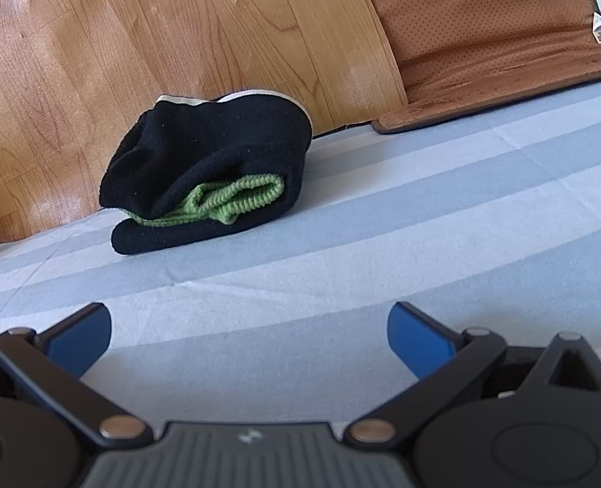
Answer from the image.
> Depth estimate for the surface at (459, 291), please. I need it in cm. A rough figure will do. Tell me briefly.
The surface at (459, 291) sits about 18 centimetres away.
> Depth estimate for the surface at (19, 264), please. I need it in cm. A rough figure will do. Tell me briefly.
The surface at (19, 264) sits about 45 centimetres away.
> Depth estimate for the surface at (129, 42), please. I need it in cm. A rough figure will do. Tell me briefly.
The surface at (129, 42) sits about 46 centimetres away.
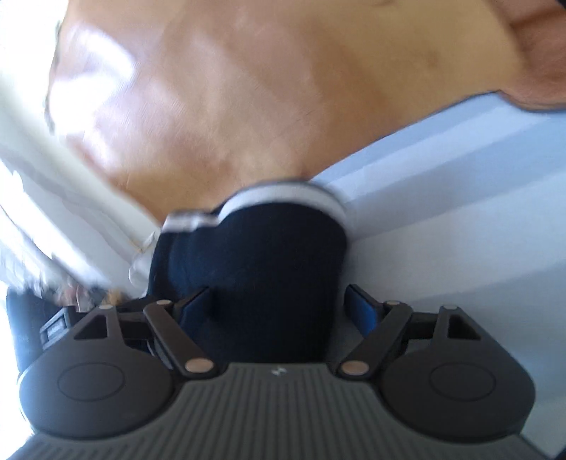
> Depth estimate for the surface at (325, 219), please. I need it in cm. A rough figure will do. Tell me briefly.
The surface at (325, 219) sits about 15 centimetres away.
> Depth estimate for the surface at (352, 126), please. I need it in cm. A rough figure will do. Tell me briefly.
The surface at (352, 126) sits about 33 centimetres away.
> Depth estimate for the surface at (451, 148), please. I need it in cm. A rough figure will do. Tell me briefly.
The surface at (451, 148) sits about 20 centimetres away.
